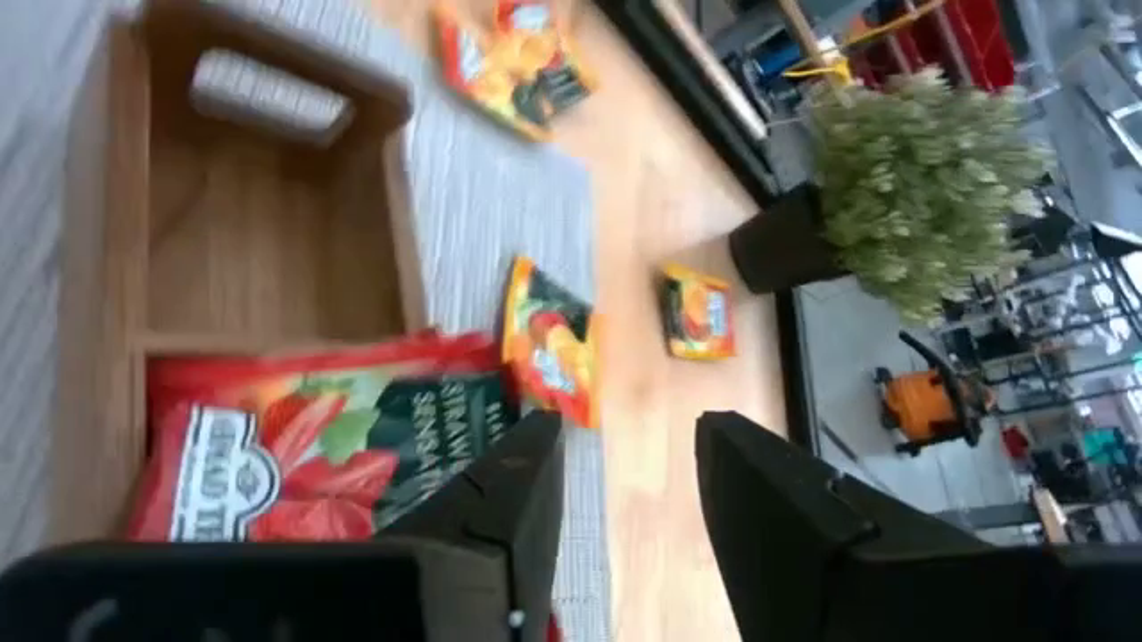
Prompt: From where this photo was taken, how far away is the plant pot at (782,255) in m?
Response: 0.47 m

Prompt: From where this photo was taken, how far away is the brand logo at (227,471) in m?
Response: 0.11 m

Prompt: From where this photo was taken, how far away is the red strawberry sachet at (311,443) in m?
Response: 0.12 m

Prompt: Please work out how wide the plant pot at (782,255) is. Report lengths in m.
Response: 0.08 m

